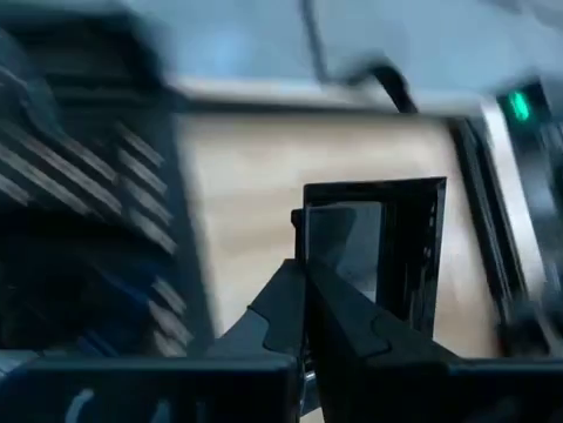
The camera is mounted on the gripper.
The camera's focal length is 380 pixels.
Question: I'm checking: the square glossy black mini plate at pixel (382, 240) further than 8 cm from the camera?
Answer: yes

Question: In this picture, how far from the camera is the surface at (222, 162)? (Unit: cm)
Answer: 40.0

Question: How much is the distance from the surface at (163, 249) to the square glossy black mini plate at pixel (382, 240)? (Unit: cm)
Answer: 12.5

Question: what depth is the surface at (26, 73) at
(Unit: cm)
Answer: 18.1

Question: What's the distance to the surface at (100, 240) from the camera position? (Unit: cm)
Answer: 18.4

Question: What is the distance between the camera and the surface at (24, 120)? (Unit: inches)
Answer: 7.0

